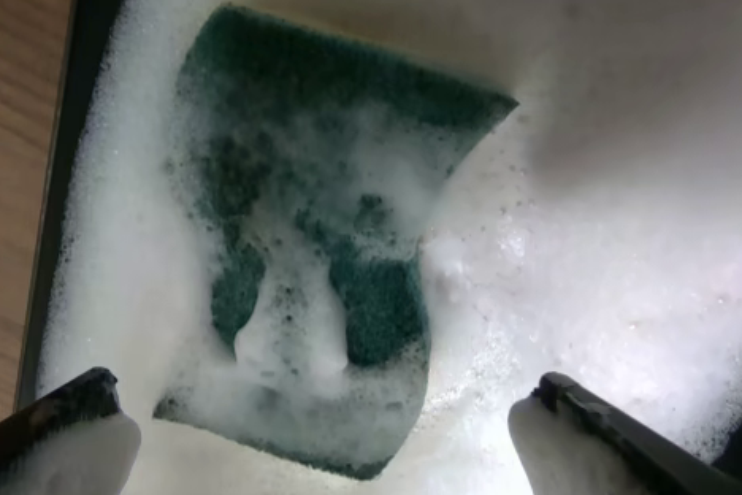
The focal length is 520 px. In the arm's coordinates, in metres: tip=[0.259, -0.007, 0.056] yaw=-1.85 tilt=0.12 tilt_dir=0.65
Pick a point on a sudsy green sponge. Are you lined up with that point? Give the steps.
Sudsy green sponge: at (321, 262)
Where the gripper would land: (333, 301)
Gap right in the image ≈ -0.004 m
Gap up in the image ≈ 0.010 m
Image right, in the arm's axes = (cos(yaw), sin(yaw)) = (cos(-1.85), sin(-1.85)) = (-0.276, -0.961)
Image up, in the arm's axes = (-sin(yaw), cos(yaw)) = (0.961, -0.276)
Move = gap right × image right + gap up × image up = -0.004 × (-0.276, -0.961) + 0.010 × (0.961, -0.276) = (0.011, 0.001) m
New position = tip + move = (0.259, -0.007) + (0.011, 0.001) = (0.270, -0.006) m
Length of the move = √(0.011² + 0.001²) = 0.011 m
Lined up (within 0.02 m)? 0.011 < 0.02, so yes
